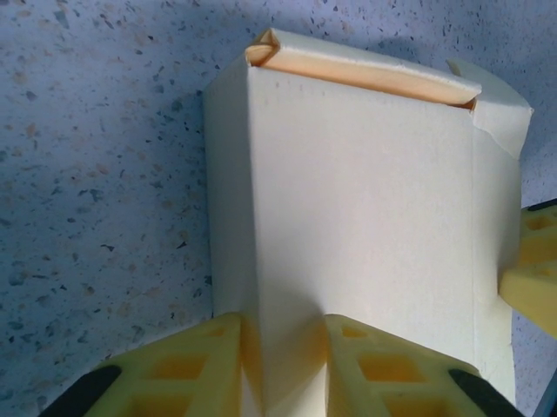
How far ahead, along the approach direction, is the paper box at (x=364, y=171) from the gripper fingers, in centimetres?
The forward distance from the fingertips along the gripper's axis to the paper box at (x=364, y=171) is 2.8 cm.

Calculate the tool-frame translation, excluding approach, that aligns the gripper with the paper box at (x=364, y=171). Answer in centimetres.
The in-plane displacement from the gripper axis to the paper box at (x=364, y=171) amounts to 2.4 cm right and 3.7 cm up.

